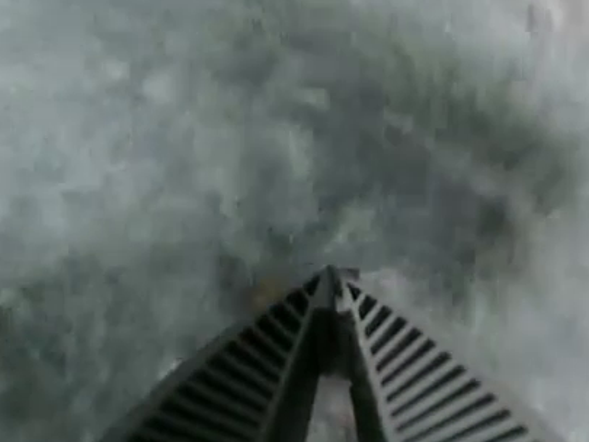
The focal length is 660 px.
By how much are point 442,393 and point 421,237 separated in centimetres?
8.0

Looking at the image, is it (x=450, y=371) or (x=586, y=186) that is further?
(x=586, y=186)

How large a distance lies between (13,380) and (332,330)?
0.073m

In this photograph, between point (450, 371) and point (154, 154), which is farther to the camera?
point (154, 154)

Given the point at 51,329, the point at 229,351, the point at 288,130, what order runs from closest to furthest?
the point at 229,351
the point at 51,329
the point at 288,130

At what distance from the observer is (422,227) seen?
0.170 metres

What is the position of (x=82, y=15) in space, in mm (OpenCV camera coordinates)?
(-53, -52, 170)

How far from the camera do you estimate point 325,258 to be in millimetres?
164

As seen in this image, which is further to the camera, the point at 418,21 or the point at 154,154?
the point at 418,21

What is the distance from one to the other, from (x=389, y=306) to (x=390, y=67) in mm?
88

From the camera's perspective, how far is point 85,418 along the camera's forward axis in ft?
0.484

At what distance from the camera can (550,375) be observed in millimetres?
165

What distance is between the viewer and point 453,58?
184 millimetres

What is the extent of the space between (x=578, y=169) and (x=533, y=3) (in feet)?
0.177

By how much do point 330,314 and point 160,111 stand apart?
0.254 feet

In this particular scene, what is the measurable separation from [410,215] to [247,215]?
0.043 meters

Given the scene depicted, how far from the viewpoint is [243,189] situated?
0.165m

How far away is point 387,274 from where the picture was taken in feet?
0.543

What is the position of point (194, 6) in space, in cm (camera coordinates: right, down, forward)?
(-2.6, -5.7, 17.6)

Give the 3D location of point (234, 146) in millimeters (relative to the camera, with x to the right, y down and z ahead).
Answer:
(-15, -19, 168)

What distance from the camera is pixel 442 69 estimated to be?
0.183 meters

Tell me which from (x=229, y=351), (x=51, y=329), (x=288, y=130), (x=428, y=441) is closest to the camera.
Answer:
(x=428, y=441)

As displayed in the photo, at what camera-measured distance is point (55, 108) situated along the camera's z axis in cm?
16.3
